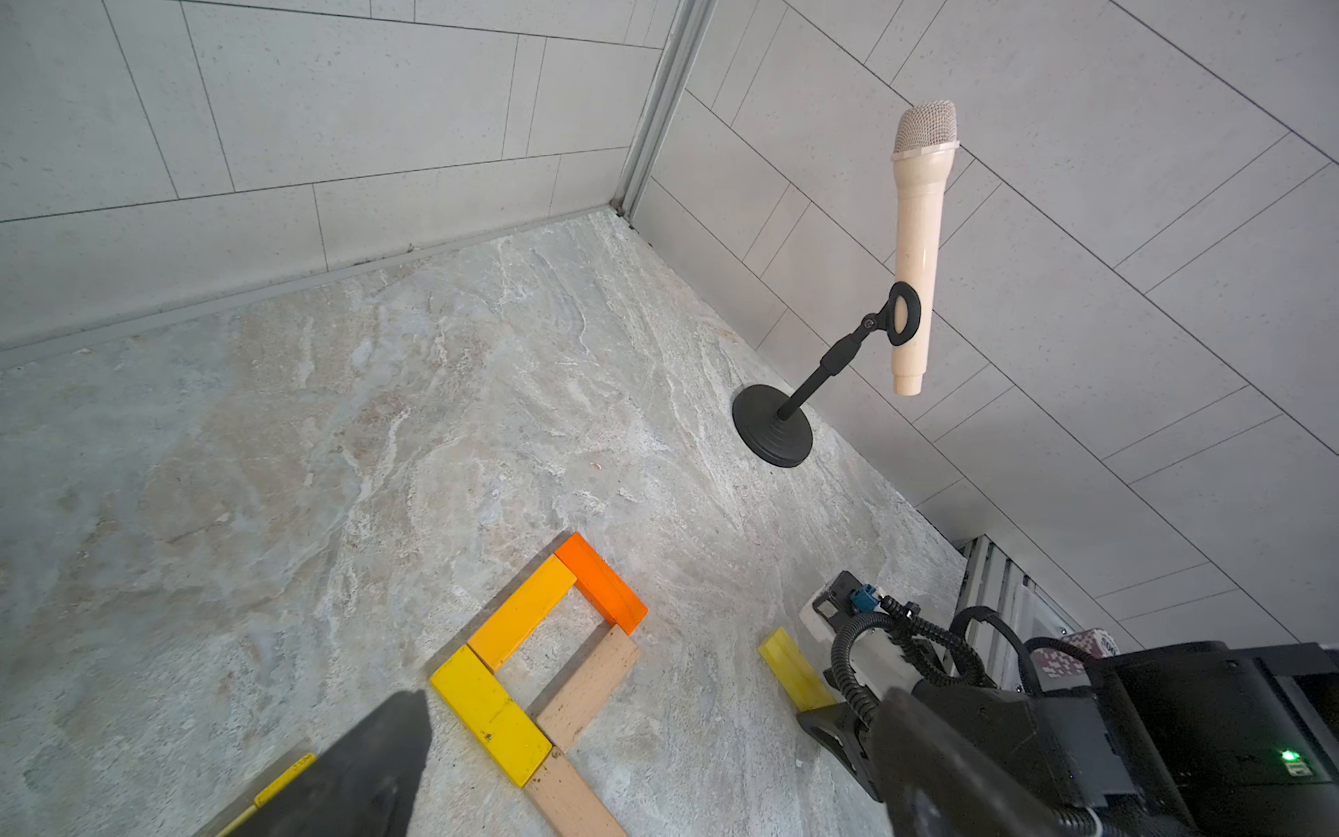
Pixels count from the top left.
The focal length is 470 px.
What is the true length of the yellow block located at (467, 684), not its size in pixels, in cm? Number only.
8.9

